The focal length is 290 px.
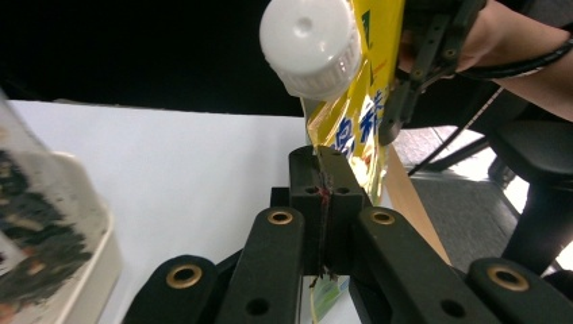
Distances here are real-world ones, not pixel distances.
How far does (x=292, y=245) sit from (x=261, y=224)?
0.011 meters

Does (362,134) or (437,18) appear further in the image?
(437,18)

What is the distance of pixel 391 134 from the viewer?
18.9 cm

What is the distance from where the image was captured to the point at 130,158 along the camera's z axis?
1.037 ft

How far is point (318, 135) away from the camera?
4.95 inches

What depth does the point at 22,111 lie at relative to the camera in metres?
0.369

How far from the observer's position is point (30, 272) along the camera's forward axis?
155mm

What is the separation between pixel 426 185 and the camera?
1.325 meters

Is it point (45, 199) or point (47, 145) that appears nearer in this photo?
point (45, 199)

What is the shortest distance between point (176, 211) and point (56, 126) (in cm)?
21.6

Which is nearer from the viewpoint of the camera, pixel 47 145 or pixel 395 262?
pixel 395 262

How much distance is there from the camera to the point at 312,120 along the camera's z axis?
0.119 metres

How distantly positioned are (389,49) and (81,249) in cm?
22.0

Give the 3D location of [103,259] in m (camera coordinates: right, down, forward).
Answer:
(-0.114, 0.061, 0.181)

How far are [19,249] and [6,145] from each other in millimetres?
54

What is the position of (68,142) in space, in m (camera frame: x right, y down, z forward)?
(-0.247, -0.023, 0.329)

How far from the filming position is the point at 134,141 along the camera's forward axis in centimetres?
34.0

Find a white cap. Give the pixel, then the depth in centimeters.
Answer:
(311, 41), 9.1 centimeters
